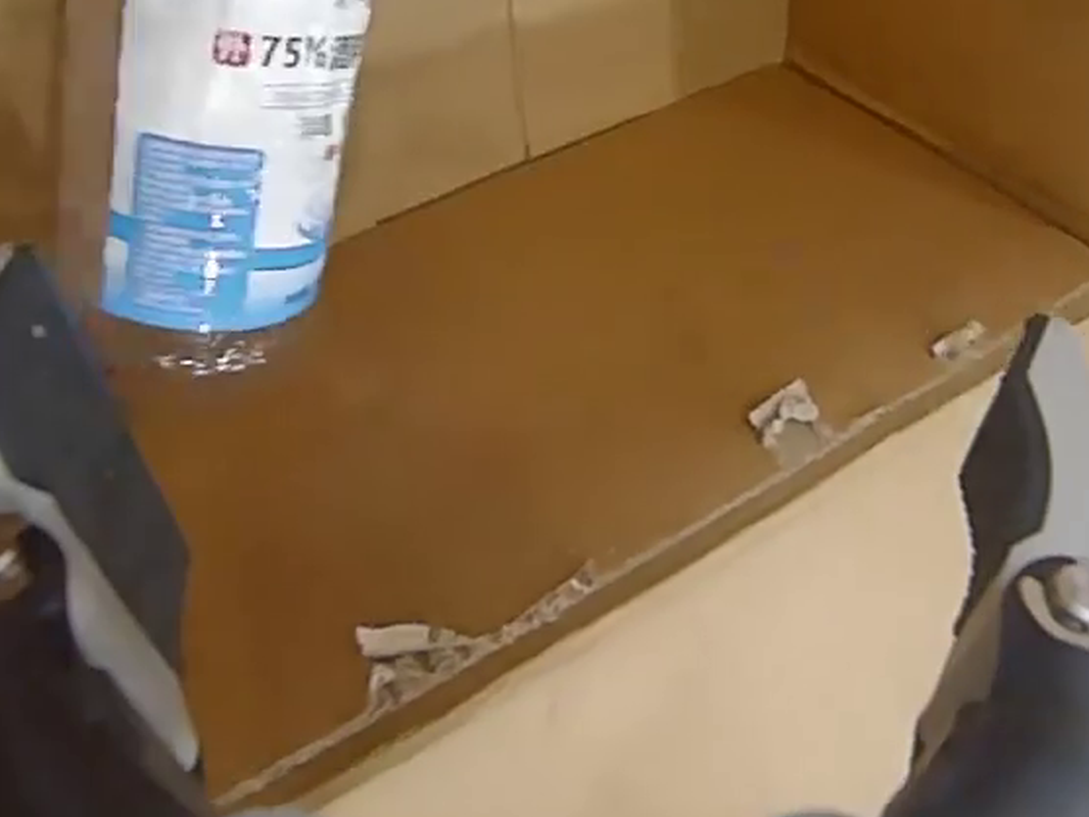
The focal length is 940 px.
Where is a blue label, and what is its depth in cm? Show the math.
Position in the image: (187, 267)
Edges: (110, 223), (323, 257)
Apparent size = √((323 − 110)² + (257 − 223)²) = 216 px
Physical size ≈ 4.9 cm
Depth = focal length × physical size / apparent size = 940 × 4.9 / 216 = 21.3 cm
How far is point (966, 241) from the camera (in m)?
0.278
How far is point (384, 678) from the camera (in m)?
0.197
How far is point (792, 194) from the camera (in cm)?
30.3
